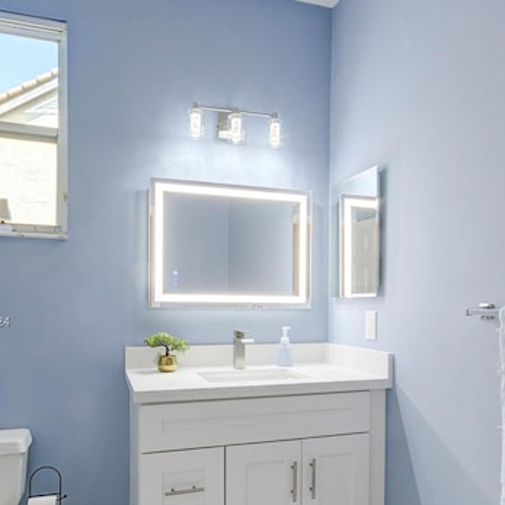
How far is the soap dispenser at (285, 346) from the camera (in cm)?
235.2
